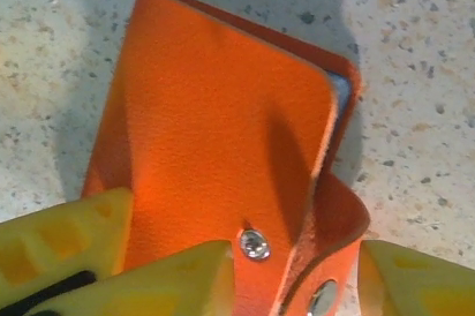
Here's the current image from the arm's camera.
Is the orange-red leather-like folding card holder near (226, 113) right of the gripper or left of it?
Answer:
left
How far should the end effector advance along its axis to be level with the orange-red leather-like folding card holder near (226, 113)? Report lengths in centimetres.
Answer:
3 cm
